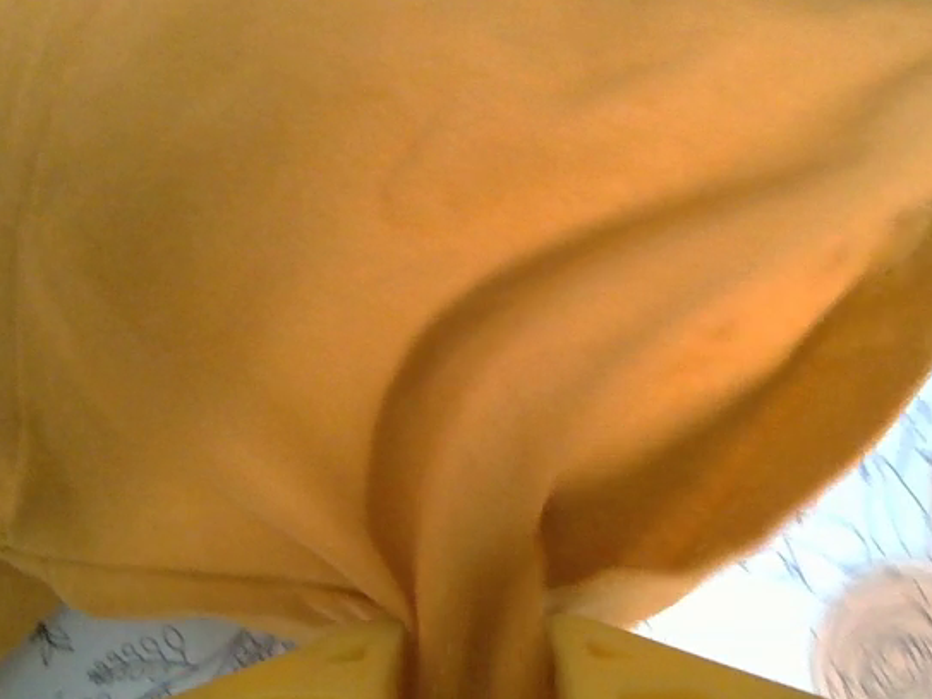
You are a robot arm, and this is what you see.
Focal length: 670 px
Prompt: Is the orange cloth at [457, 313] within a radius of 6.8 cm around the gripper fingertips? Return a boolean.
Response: True

